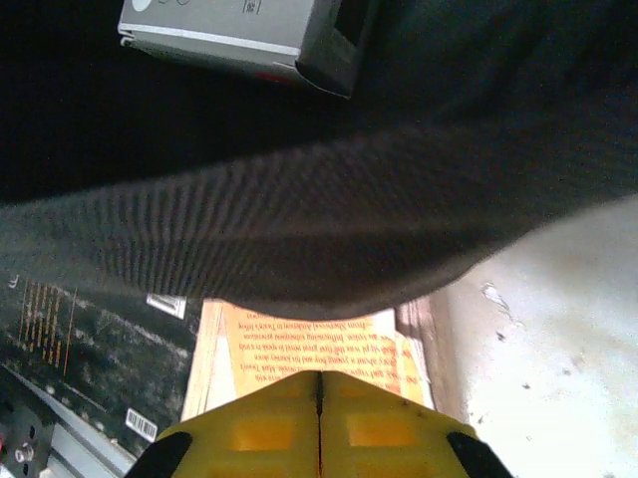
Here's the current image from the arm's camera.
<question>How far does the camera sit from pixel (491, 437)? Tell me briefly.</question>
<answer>From the viewpoint of this photo, pixel (491, 437) is 0.160 meters away.</answer>
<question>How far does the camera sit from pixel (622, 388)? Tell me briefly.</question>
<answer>From the viewpoint of this photo, pixel (622, 388) is 0.139 meters away.</answer>
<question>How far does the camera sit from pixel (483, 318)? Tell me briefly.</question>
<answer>From the viewpoint of this photo, pixel (483, 318) is 0.159 meters away.</answer>
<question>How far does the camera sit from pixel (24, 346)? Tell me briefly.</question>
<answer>From the viewpoint of this photo, pixel (24, 346) is 0.280 meters away.</answer>
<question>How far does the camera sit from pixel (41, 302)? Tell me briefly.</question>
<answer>From the viewpoint of this photo, pixel (41, 302) is 0.273 meters away.</answer>
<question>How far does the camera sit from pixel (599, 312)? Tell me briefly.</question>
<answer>From the viewpoint of this photo, pixel (599, 312) is 0.141 meters away.</answer>
